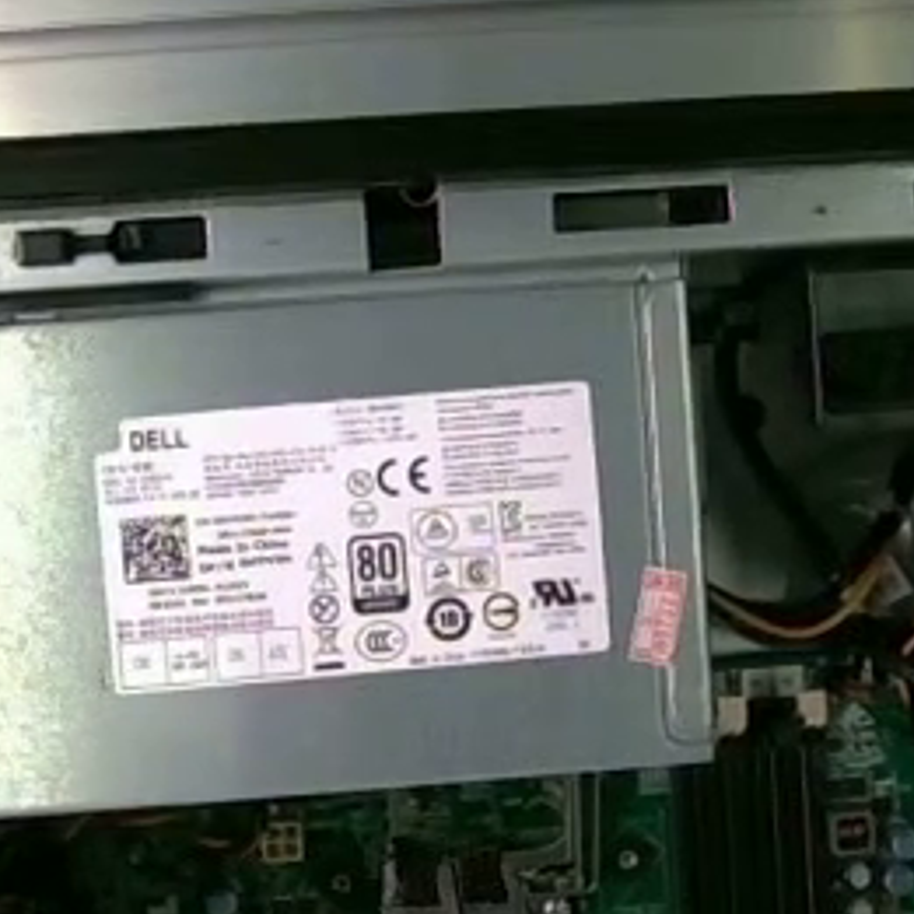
**What is the real-world size of the white label at pixel <355, 534> at its longest? Roughly is fine.**
77 mm

**How far off is the white label at pixel <355, 534> from whoever took this picture? Roughly is fine.**
216 mm

**Quick one: is the white label at pixel <355, 534> under 20 mm wide? Answer yes or no.**
no

